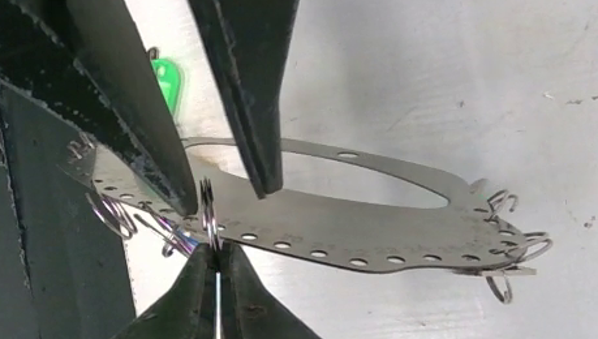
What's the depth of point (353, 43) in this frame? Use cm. 26.3
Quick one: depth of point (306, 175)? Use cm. 26.7
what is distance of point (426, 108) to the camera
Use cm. 25.9
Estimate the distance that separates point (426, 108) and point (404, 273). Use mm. 74
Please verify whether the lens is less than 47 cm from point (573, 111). Yes.
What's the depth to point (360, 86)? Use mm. 263
